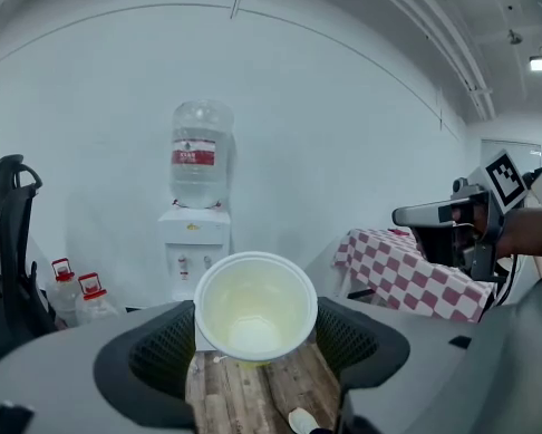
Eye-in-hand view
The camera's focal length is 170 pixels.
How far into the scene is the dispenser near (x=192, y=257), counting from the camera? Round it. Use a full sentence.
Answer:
The dispenser near (x=192, y=257) has a depth from the camera of 66 centimeters.
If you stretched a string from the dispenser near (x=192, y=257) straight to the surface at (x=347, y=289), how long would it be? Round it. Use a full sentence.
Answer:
The straight-line distance between the dispenser near (x=192, y=257) and the surface at (x=347, y=289) is 115 centimeters.
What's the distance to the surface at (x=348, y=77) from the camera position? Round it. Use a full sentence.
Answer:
The surface at (x=348, y=77) sits 95 centimeters from the camera.
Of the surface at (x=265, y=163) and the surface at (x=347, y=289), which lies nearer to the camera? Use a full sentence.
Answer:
The nearer to the camera, of the surface at (x=265, y=163) and the surface at (x=347, y=289), is the surface at (x=265, y=163).
